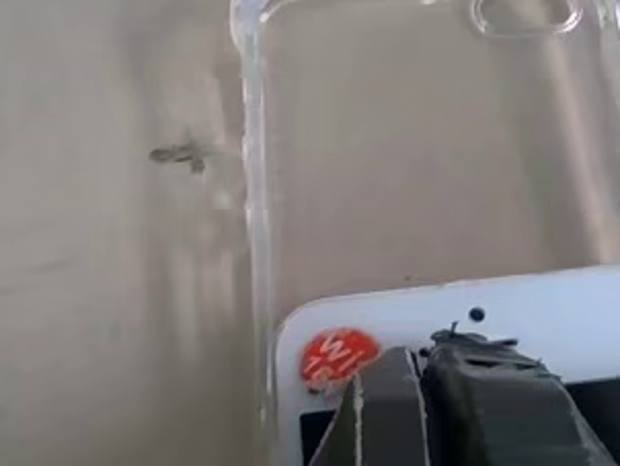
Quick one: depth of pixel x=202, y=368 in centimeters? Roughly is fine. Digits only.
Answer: 11
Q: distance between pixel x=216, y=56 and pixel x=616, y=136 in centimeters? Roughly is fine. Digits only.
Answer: 6
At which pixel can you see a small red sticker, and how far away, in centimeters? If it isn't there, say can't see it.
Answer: x=335, y=354, 10 centimetres
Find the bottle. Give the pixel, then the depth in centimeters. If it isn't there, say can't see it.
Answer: can't see it
